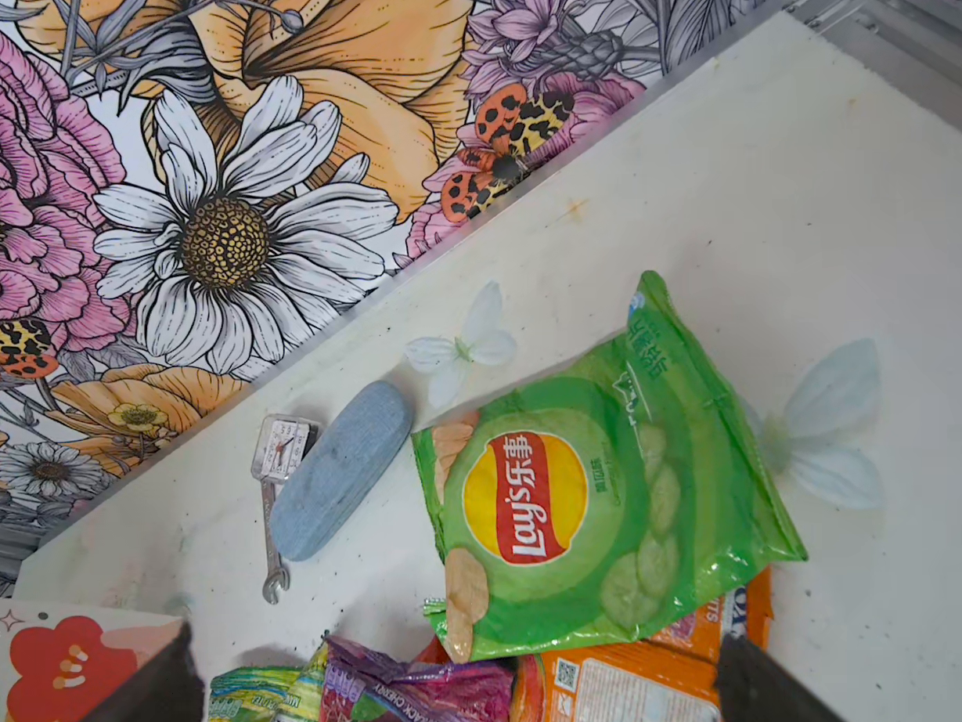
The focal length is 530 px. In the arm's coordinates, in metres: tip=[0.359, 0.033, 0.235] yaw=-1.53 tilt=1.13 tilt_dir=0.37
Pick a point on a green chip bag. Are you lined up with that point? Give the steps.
Green chip bag: pixel (599, 485)
Going straight down, the gripper lands at: (712, 702)
Offset right in the picture ~ -0.031 m
Offset up in the picture ~ 0.100 m
Picture right, in the arm's axes = (cos(yaw), sin(yaw)) = (cos(-1.53), sin(-1.53)) = (0.041, -0.999)
Picture up, in the arm's axes = (-sin(yaw), cos(yaw)) = (0.999, 0.041)
Move = offset right * picture right + offset up * picture up = -0.031 * (0.041, -0.999) + 0.100 * (0.999, 0.041) = (0.099, 0.035) m
Goal = tip + move = (0.359, 0.033) + (0.099, 0.035) = (0.458, 0.068) m
Length of the move = sqrt(0.099**2 + 0.035**2) = 0.105 m
Lined up (within 0.02 m)? 0.105 >= 0.02, so no
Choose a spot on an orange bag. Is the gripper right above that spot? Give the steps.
Orange bag: pixel (614, 716)
Going straight down, the gripper lands at: (712, 702)
Offset right in the picture ~ -0.038 m
Offset up in the picture ~ -0.005 m
Picture right, in the arm's axes = (cos(yaw), sin(yaw)) = (cos(-1.53), sin(-1.53)) = (0.041, -0.999)
Picture up, in the arm's axes = (-sin(yaw), cos(yaw)) = (0.999, 0.041)
Move = offset right * picture right + offset up * picture up = -0.038 * (0.041, -0.999) + (-0.005) * (0.999, 0.041) = (-0.007, 0.038) m
Goal = tip + move = (0.359, 0.033) + (-0.007, 0.038) = (0.352, 0.071) m
Length of the move = sqrt((-0.007)**2 + 0.038**2) = 0.039 m
Lined up (within 0.02 m)? 0.039 >= 0.02, so no
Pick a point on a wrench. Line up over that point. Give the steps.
Wrench: pixel (275, 579)
Going straight down, the gripper lands at: (712, 702)
Offset right in the picture ~ -0.331 m
Offset up in the picture ~ 0.091 m
Picture right, in the arm's axes = (cos(yaw), sin(yaw)) = (cos(-1.53), sin(-1.53)) = (0.041, -0.999)
Picture up, in the arm's axes = (-sin(yaw), cos(yaw)) = (0.999, 0.041)
Move = offset right * picture right + offset up * picture up = -0.331 * (0.041, -0.999) + 0.091 * (0.999, 0.041) = (0.077, 0.334) m
Goal = tip + move = (0.359, 0.033) + (0.077, 0.334) = (0.436, 0.367) m
Length of the move = sqrt(0.077**2 + 0.334**2) = 0.343 m
Lined up before moving (within 0.02 m)? 0.343 >= 0.02, so no
